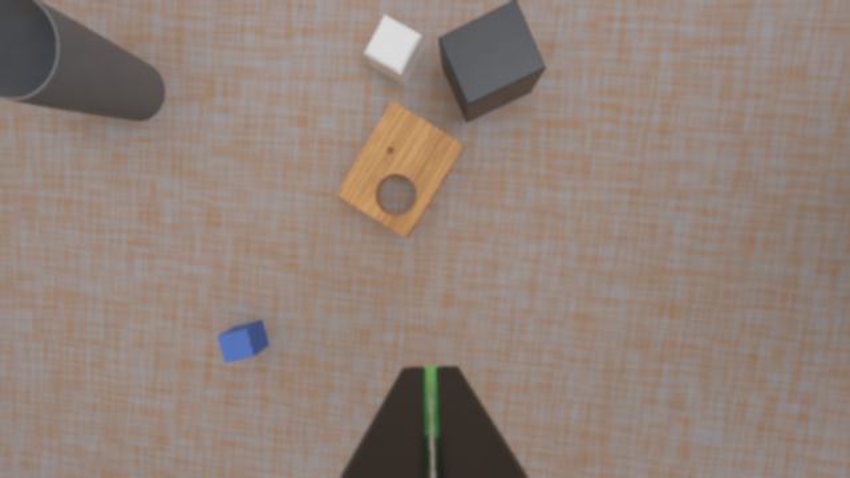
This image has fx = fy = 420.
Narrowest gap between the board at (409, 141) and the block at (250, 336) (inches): 4.0
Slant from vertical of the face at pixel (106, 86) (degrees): 4
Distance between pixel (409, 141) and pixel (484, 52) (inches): 2.6
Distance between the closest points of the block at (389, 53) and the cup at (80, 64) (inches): 5.4
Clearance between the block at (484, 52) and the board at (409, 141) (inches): 0.5
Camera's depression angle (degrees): 84
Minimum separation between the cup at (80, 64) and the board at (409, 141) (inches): 5.2
